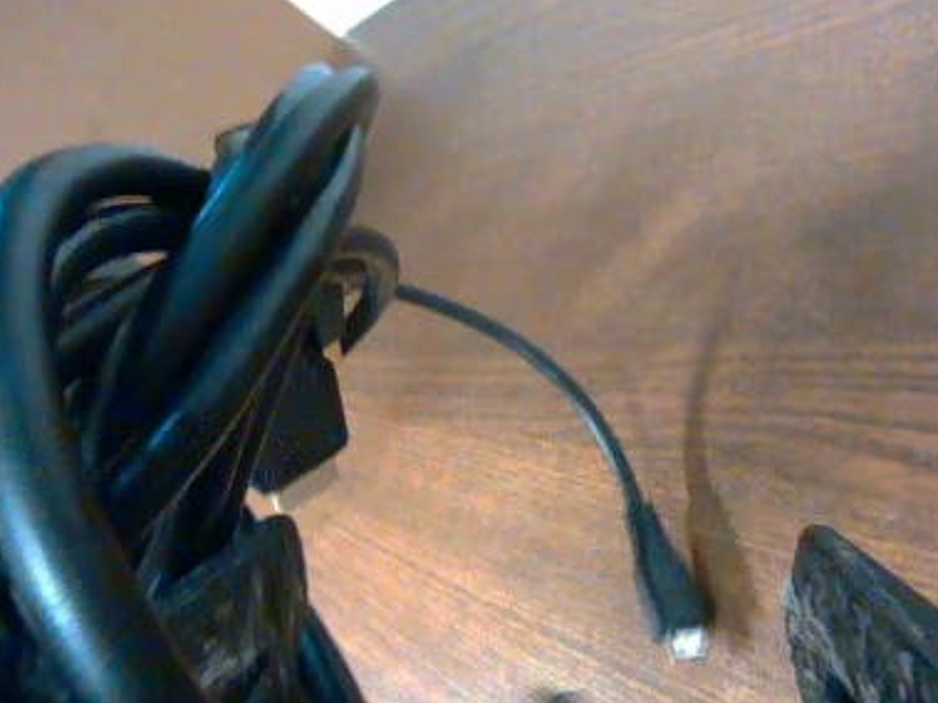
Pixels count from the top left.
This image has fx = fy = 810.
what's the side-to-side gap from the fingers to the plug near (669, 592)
33 mm to the right, more or less.
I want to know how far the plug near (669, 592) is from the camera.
That's 227 mm.
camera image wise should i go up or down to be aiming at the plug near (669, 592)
Down, as the camera sees it.
